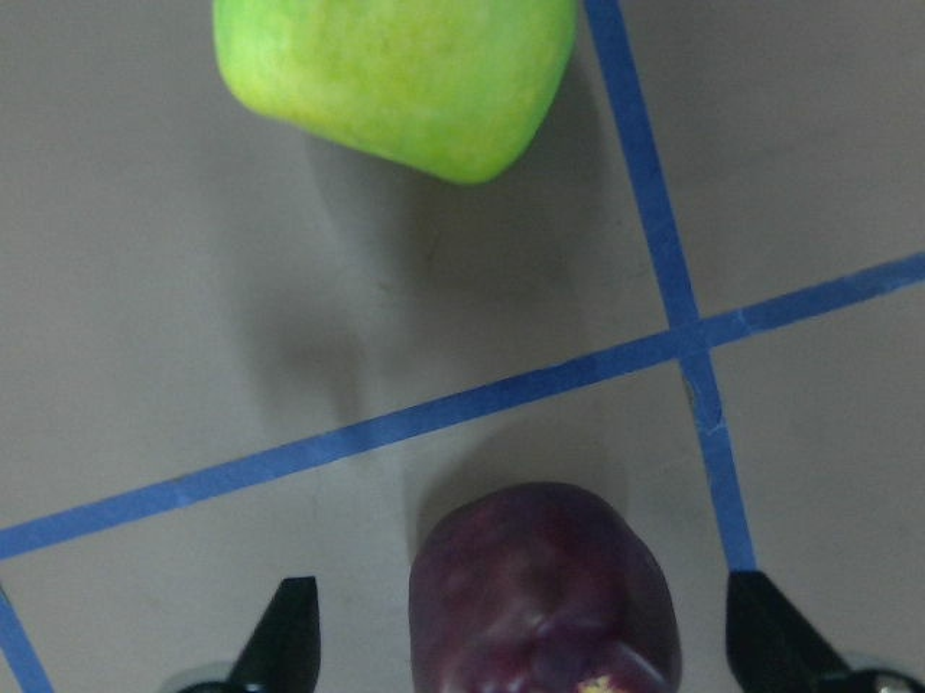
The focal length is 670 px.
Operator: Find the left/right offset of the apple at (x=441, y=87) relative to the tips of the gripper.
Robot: left 1.7 cm
